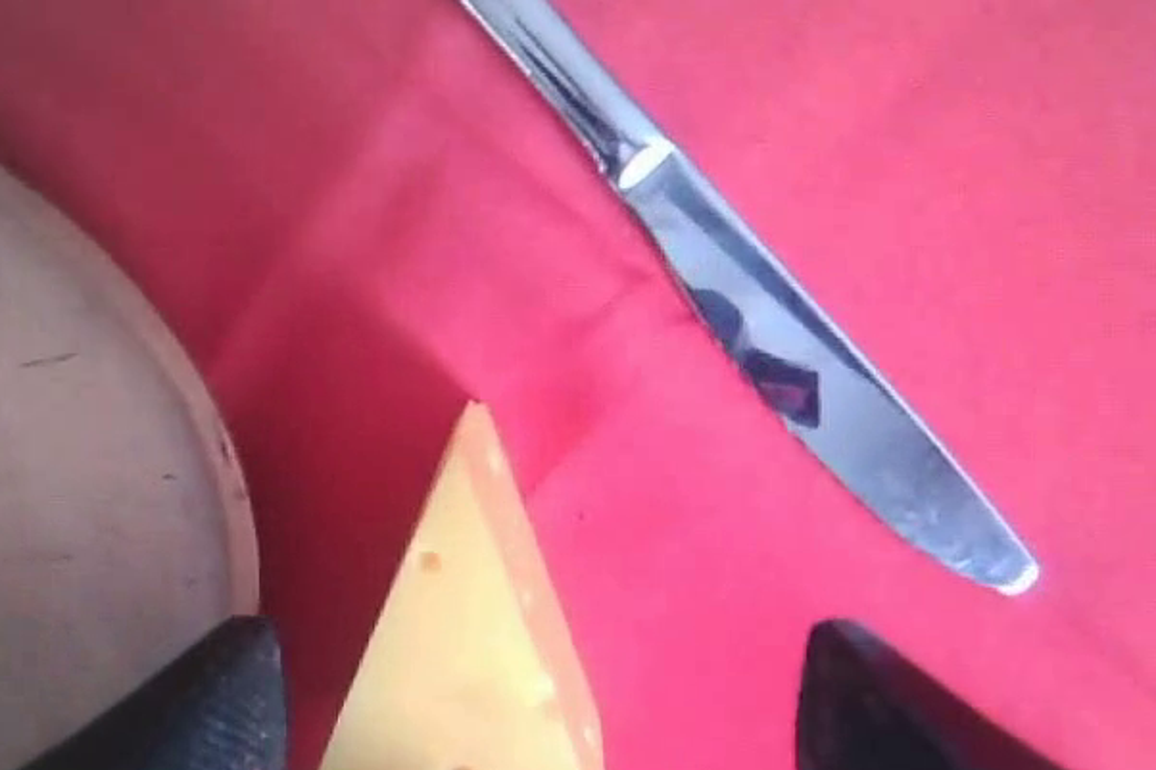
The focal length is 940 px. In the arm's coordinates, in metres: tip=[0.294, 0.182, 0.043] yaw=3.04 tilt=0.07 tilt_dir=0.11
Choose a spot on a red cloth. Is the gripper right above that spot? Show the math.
Red cloth: pixel (373, 235)
Where the gripper would land: (547, 541)
Gap right in the image ≈ -0.030 m
Gap up in the image ≈ 0.045 m
Image right, in the arm's axes = (cos(yaw), sin(yaw)) = (cos(3.04), sin(3.04)) = (-0.995, 0.101)
Image up, in the arm's axes = (-sin(yaw), cos(yaw)) = (-0.101, -0.995)
Move = gap right * image right + gap up * image up = -0.030 * (-0.995, 0.101) + 0.045 * (-0.101, -0.995) = (0.025, -0.048) m
Goal = tip + move = (0.294, 0.182) + (0.025, -0.048) = (0.319, 0.134) m
Length of the move = sqrt(0.025^2 + (-0.048)^2) = 0.054 m
Lined up (within 0.02 m)? 0.054 >= 0.02, so no
